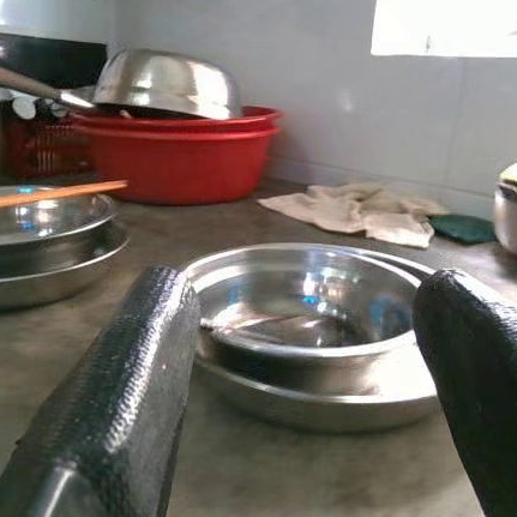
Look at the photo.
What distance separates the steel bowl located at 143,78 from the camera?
60.5cm or so.
